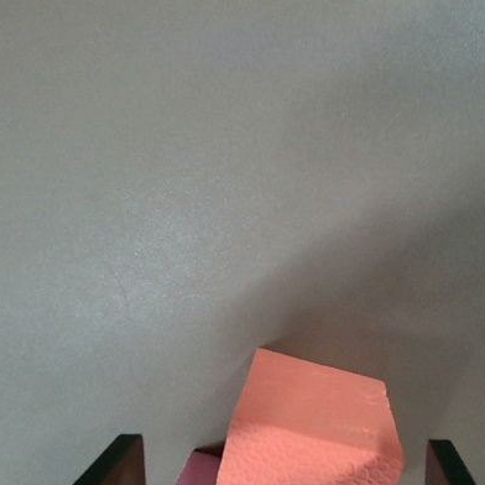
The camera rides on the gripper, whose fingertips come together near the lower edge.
<question>From where the fingers are now, what move reaches the salmon-coloured block at pixel column 313, row 459? Give all three directions. (in metres)</question>
<answer>0.010 m to the right, then 0.003 m up, then 0.004 m back.</answer>
